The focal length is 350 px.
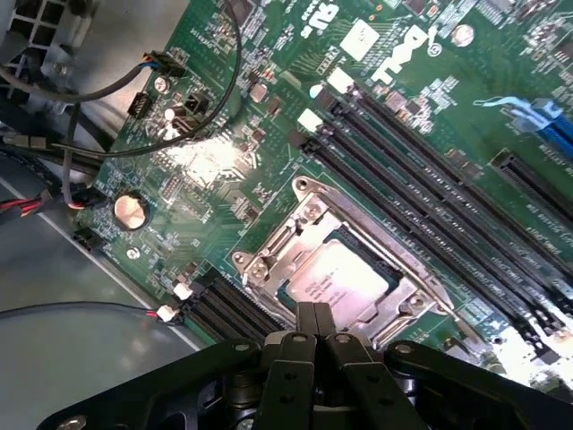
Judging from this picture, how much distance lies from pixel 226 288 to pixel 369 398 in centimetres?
13.7

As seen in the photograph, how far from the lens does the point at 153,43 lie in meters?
0.19

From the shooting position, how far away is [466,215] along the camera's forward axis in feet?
0.53

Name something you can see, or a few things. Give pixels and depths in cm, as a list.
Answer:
- board (269, 179): 18.3 cm
- socket (269, 255): 18.9 cm
- cpu (336, 278): 18.1 cm

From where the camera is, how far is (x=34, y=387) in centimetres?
15.0

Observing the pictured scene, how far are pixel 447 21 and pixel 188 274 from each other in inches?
7.25

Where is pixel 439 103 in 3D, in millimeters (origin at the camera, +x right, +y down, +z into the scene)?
(67, -51, 154)

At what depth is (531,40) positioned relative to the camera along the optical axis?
140 mm

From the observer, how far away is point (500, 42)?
0.466 ft

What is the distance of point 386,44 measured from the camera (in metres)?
0.15

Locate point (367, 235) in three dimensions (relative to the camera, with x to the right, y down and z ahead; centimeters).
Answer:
(4.1, 0.8, 17.6)

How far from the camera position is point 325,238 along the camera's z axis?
179 mm

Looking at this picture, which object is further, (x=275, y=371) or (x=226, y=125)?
(x=226, y=125)

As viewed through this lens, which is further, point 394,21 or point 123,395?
point 394,21

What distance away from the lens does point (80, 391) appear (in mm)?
160

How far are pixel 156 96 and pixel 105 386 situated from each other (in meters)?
0.15

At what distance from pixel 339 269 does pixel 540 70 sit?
0.12m

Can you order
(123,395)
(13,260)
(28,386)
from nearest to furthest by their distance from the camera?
(123,395), (28,386), (13,260)
